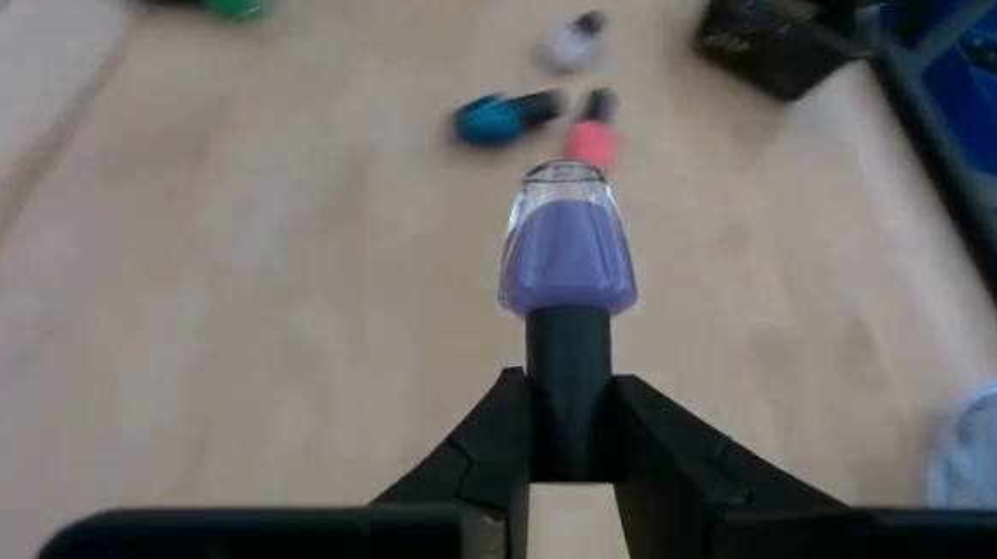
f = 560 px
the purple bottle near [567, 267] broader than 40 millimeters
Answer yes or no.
no
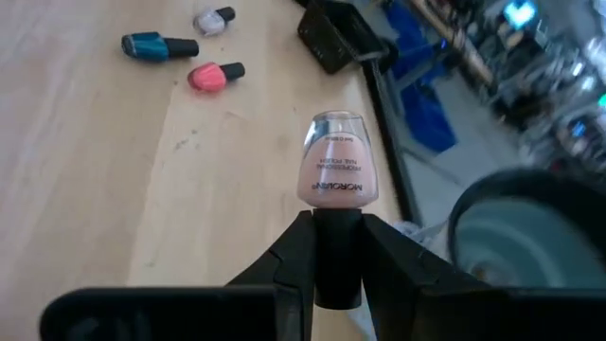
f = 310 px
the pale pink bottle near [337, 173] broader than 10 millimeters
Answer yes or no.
yes
